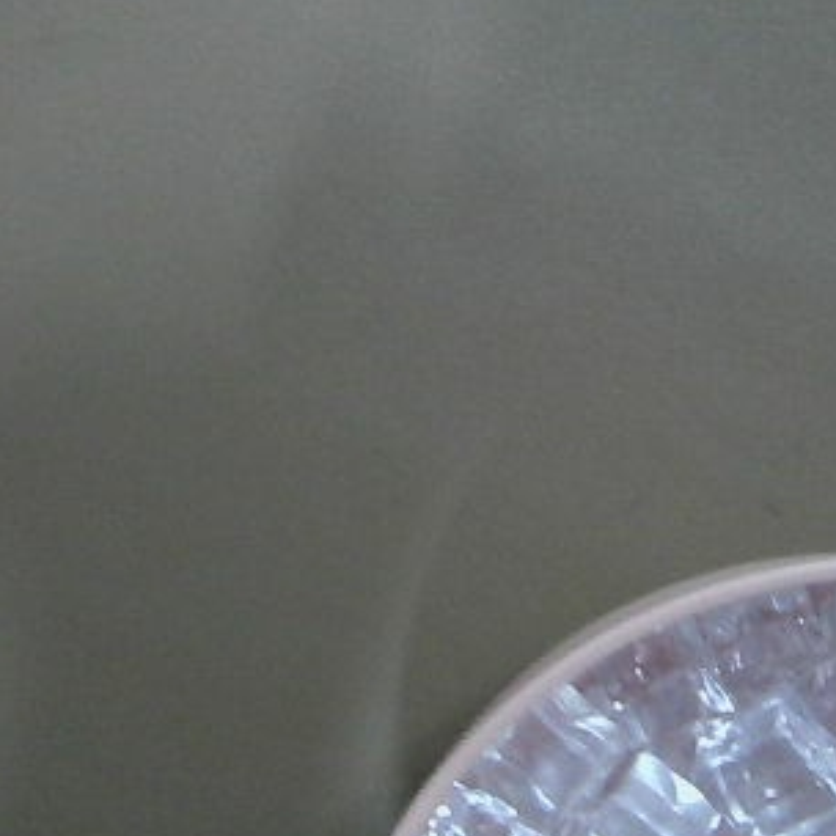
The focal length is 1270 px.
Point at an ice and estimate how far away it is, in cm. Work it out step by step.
Position in the image: (768, 768)
Opposite edges: (716, 796), (833, 734)
Size in the image = √((833 − 716)² + (796 − 734)²) = 132 px
True size ≈ 2.7 cm
Depth = focal length × true size / size in the image = 1270 × 2.7 / 132 = 26.0 cm
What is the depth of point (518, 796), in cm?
25.9
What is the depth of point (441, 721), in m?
0.31
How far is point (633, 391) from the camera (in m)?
0.31
